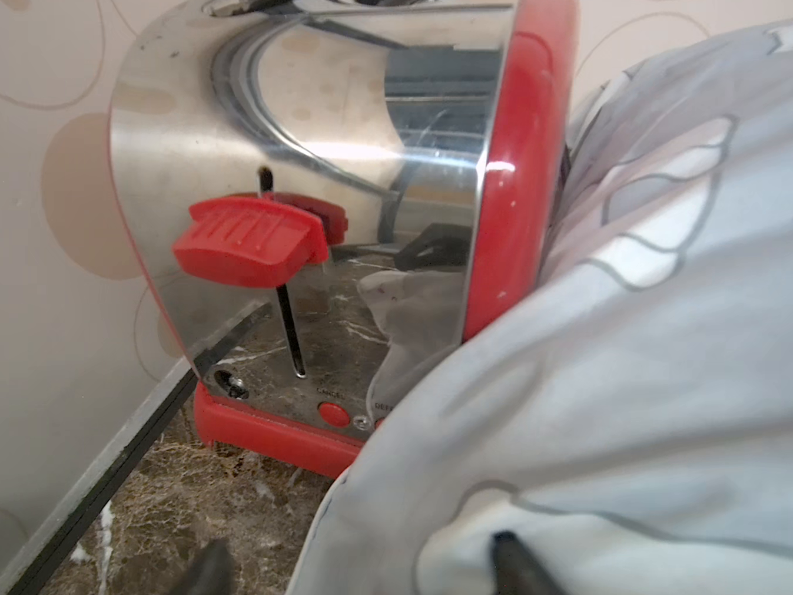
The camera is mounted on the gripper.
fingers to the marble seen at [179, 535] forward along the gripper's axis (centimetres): 8.2
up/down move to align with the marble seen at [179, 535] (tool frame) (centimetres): 9.9 down
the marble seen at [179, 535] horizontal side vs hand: left
